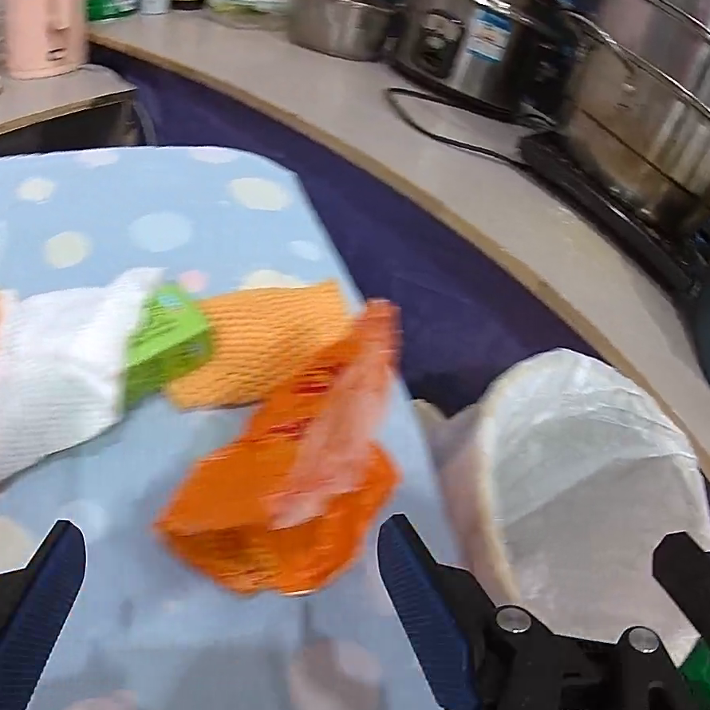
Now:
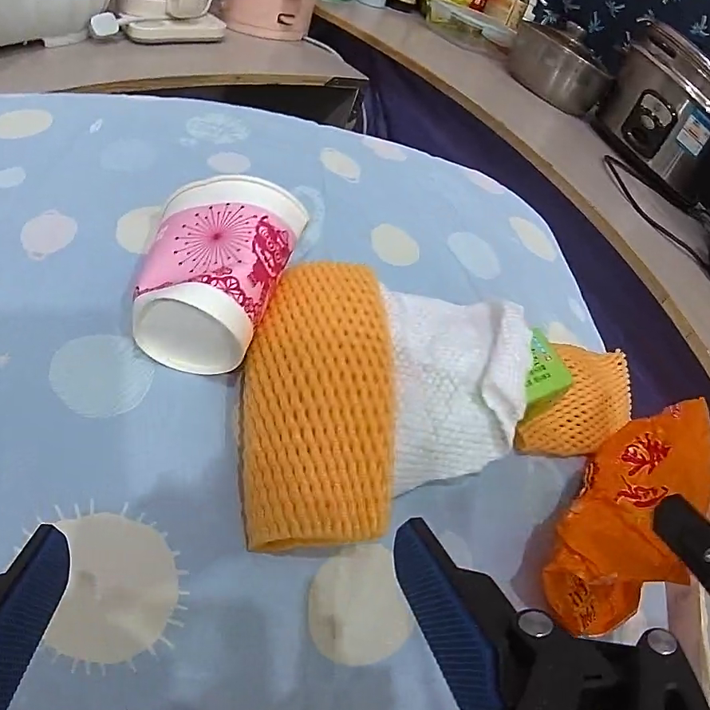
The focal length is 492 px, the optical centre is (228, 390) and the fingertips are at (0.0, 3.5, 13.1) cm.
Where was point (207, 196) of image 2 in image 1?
out of view
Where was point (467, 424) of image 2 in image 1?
[59, 396]
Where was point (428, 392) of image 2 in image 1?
[22, 377]
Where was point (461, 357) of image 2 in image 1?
[60, 338]
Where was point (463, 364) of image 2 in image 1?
[55, 344]
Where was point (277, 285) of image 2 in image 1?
out of view
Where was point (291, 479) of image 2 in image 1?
out of view
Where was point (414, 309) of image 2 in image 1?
[43, 306]
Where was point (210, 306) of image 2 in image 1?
out of view
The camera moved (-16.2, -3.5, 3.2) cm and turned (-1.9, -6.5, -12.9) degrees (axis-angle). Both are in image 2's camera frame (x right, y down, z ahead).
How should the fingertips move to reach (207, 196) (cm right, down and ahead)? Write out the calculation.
Match in image 1: out of view, so can't triangulate
Estimated depth ≈ 22.5 cm
Right of the camera ≈ -1.0 cm
Down from the camera ≈ -9.4 cm
From the fingertips = (right, down, depth) − fingertips = (-1.0, -9.4, 22.5) − (0.0, 3.5, 13.1) = (-1.0, -12.9, 9.4) cm
Between the fingers? no
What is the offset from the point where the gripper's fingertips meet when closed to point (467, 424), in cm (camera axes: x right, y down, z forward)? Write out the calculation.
Match in image 1: (59, 396)
Lens distortion: too large to triangulate
Estimated depth ≈ 20.2 cm
Right of the camera ≈ 10.7 cm
Down from the camera ≈ 1.5 cm
From the fingertips = (right, down, depth) − fingertips = (10.7, 1.5, 20.2) − (0.0, 3.5, 13.1) = (10.7, -2.0, 7.1) cm
Between the fingers? no
